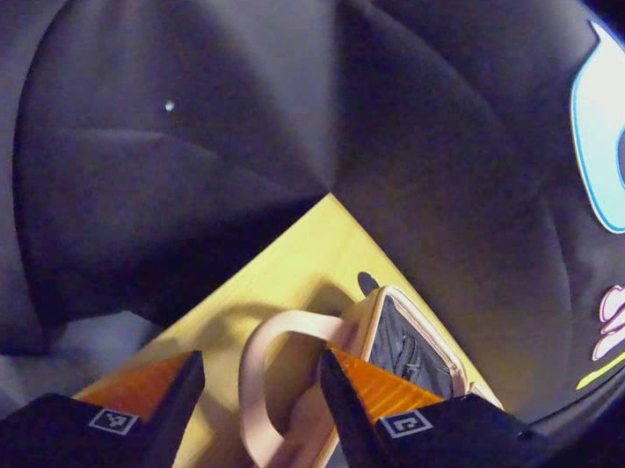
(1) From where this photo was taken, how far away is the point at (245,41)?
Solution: Around 0.237 meters
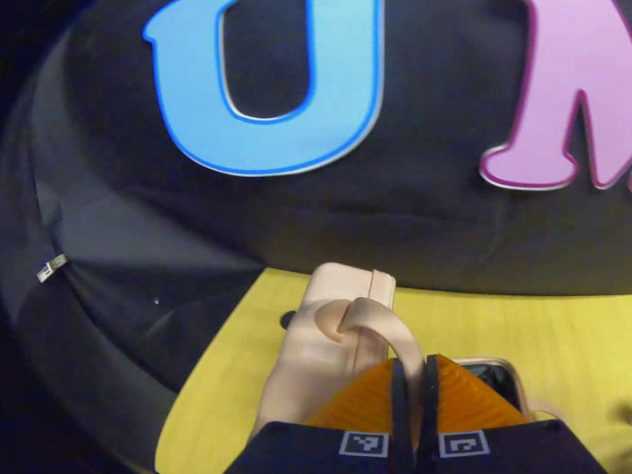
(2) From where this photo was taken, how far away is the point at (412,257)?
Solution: Around 0.428 meters
